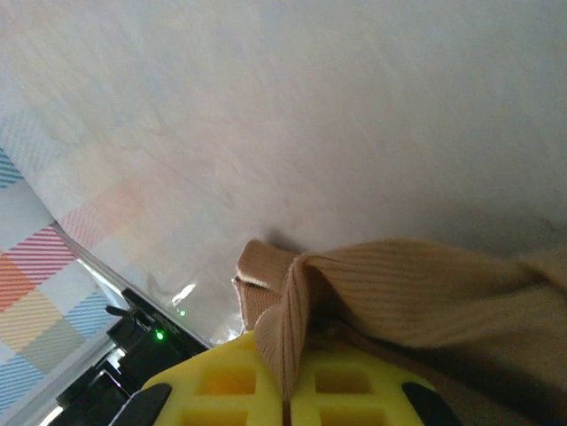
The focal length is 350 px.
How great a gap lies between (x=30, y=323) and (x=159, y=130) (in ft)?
2.041

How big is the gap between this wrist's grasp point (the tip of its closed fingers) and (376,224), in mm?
44

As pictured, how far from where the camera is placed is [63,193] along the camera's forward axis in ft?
1.172

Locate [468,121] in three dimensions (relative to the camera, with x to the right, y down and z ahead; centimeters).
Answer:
(3.8, -1.9, 7.0)

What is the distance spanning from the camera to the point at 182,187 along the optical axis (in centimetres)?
17.2

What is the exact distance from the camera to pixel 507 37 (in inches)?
2.29

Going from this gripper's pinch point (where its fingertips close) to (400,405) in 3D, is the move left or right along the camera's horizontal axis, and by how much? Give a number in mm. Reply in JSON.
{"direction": "right", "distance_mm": 18}

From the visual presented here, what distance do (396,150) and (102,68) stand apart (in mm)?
134

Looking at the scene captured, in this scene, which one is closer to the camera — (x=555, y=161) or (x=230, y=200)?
(x=555, y=161)

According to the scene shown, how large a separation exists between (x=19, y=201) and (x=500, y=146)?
637 millimetres

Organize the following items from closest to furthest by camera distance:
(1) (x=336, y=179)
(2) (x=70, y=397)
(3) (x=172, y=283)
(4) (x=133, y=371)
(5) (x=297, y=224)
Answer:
1. (1) (x=336, y=179)
2. (5) (x=297, y=224)
3. (3) (x=172, y=283)
4. (2) (x=70, y=397)
5. (4) (x=133, y=371)

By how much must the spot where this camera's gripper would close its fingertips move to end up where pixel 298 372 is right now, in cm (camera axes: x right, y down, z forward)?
(0.2, -0.4, -2.5)

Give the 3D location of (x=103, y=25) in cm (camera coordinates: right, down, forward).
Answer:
(-6.7, -7.1, 13.0)

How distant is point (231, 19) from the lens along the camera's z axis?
0.092m

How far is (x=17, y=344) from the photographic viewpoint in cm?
58.6

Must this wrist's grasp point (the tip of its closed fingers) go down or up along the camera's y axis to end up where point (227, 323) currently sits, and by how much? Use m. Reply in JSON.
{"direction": "down", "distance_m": 0.049}

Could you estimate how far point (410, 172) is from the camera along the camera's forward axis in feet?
0.281

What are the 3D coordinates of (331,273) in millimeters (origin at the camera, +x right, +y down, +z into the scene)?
(12, 14, 82)

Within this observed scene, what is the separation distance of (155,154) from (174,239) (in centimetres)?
7.3

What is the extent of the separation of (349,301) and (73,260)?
26.40 inches

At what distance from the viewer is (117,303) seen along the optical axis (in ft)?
2.094

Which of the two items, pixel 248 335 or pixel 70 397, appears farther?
pixel 70 397

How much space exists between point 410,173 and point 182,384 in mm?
69

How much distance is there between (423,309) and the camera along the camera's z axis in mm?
78

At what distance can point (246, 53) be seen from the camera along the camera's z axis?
9.5 cm

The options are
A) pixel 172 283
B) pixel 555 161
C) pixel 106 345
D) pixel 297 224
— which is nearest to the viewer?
pixel 555 161
